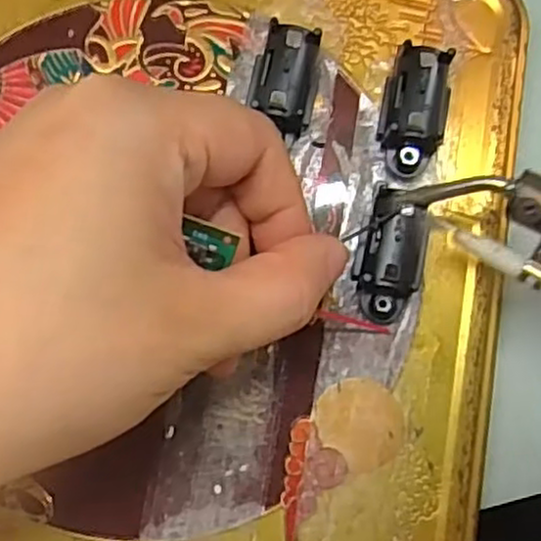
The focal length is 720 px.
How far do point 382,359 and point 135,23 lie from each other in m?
0.117

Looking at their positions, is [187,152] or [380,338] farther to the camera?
[380,338]

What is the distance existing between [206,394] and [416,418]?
5.6cm

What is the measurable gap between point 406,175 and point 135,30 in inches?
3.41

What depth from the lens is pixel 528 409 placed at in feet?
0.671

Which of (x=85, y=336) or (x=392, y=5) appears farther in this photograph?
(x=392, y=5)

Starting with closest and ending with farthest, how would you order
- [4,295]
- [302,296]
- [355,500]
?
[4,295], [302,296], [355,500]

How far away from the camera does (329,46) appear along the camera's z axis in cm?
20.4

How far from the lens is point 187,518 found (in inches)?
7.51

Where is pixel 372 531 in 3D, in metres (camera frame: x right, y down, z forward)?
(0.027, 0.068, 0.190)

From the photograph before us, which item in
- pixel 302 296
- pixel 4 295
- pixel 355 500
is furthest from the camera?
pixel 355 500

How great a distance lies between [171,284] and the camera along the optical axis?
14.0cm

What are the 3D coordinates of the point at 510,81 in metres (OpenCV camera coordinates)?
(0.068, -0.053, 0.201)

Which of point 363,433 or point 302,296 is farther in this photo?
point 363,433

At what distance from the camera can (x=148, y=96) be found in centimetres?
14.2

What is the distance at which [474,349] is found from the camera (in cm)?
19.4

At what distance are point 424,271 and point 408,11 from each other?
75 millimetres

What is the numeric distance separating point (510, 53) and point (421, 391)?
0.098m

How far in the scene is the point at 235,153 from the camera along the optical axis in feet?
0.507

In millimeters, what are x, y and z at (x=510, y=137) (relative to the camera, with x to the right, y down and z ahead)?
(68, -38, 201)

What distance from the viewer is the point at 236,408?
19.4 centimetres

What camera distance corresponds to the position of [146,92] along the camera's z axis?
0.143m
